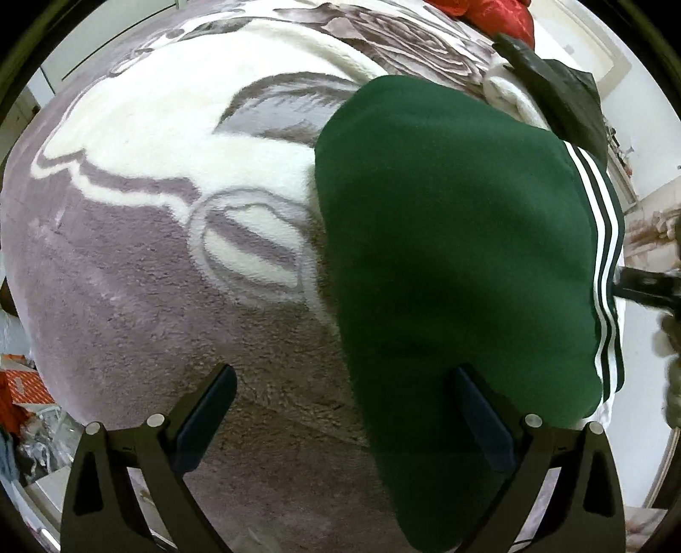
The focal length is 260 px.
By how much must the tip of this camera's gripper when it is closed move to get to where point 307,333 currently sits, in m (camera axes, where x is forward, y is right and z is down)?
(0.046, -0.023, -0.005)

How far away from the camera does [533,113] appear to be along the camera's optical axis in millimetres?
255

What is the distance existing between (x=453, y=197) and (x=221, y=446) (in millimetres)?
209

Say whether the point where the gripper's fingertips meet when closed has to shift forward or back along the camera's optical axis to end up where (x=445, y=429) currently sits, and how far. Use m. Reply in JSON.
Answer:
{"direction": "back", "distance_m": 0.031}

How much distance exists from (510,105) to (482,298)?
1.324 feet

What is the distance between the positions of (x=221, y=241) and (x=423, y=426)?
0.561 ft

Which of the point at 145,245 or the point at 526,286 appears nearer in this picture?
the point at 526,286

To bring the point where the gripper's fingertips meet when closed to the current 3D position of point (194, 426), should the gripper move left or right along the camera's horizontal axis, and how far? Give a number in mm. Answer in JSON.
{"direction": "left", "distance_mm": 50}

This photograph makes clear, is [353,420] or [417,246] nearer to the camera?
[417,246]

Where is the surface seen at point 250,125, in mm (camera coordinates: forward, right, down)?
(194, -82, -149)

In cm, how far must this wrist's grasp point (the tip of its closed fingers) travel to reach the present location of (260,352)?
6.5

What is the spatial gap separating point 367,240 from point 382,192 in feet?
0.087

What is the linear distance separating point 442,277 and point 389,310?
0.095ft

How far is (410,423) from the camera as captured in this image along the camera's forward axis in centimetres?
10.5

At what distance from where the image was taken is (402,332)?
117 millimetres

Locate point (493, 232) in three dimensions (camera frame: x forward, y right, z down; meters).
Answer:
(0.107, 0.071, -0.027)

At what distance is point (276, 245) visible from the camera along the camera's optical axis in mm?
182

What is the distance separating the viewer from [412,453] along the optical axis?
101 mm

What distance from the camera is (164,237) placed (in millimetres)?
161

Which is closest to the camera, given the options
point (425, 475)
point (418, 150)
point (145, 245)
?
point (425, 475)

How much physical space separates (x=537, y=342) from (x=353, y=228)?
0.357ft

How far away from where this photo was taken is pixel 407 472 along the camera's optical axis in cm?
9.9

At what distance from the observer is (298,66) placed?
0.223m

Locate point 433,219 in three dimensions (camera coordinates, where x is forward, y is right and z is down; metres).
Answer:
(0.114, 0.043, -0.033)

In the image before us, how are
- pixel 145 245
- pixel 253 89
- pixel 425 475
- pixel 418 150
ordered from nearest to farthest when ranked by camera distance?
pixel 425 475, pixel 418 150, pixel 145 245, pixel 253 89

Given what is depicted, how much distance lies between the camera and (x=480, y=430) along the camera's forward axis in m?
0.077
